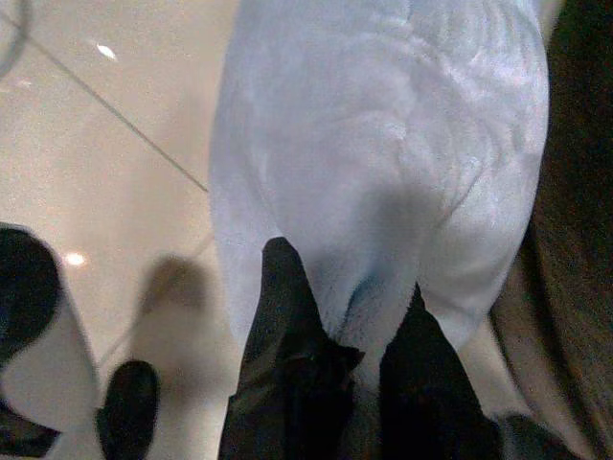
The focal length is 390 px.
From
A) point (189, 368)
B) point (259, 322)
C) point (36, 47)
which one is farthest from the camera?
point (36, 47)

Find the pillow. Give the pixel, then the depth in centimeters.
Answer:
(384, 143), 8.0 centimeters

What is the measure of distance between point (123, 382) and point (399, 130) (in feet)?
1.967

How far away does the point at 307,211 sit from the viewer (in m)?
0.075

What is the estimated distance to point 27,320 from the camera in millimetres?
277

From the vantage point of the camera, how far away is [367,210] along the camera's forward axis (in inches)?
2.65

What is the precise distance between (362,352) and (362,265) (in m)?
0.013

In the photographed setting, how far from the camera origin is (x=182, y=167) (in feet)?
1.987

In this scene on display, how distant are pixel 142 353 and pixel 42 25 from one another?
2.016ft

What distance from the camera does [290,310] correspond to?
6.3 cm

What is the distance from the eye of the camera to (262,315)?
63 mm

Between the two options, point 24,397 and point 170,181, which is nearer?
point 24,397

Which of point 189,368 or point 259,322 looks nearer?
point 259,322

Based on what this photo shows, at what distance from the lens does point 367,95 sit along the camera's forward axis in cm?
9.8

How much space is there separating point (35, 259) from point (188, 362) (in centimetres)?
30.9

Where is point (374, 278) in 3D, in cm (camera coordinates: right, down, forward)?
(1.1, 0.8, 6.3)

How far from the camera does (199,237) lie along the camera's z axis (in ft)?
1.927

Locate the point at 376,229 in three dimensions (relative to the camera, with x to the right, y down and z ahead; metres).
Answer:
(0.011, 0.001, 0.065)
